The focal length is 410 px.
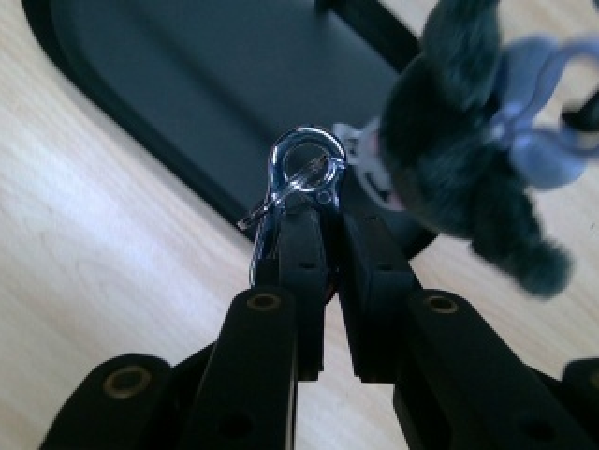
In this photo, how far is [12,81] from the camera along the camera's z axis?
0.846ft

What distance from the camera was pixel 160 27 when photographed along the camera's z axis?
25.5cm

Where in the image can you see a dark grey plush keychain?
[461,141]

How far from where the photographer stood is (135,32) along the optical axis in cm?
25.5

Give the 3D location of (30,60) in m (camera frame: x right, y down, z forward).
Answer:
(-0.173, -0.105, 0.257)

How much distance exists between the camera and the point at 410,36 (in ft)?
0.851

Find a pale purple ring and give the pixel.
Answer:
[573,104]

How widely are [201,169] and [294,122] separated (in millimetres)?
68

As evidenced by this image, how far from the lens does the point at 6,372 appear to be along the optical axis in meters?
0.272

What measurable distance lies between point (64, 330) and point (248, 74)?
0.689 ft

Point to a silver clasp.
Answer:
[302,173]

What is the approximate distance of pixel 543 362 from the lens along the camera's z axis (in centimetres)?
28.3

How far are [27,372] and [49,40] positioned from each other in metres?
0.220

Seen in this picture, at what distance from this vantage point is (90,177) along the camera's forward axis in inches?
10.40

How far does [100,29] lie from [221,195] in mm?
130

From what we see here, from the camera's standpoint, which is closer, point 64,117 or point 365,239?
point 365,239

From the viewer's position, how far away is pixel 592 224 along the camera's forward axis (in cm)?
27.7

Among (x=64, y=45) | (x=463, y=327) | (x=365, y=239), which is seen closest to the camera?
(x=463, y=327)

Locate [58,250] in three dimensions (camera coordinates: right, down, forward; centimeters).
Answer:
(-16.0, 1.7, 26.7)

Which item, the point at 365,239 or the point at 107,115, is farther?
the point at 107,115
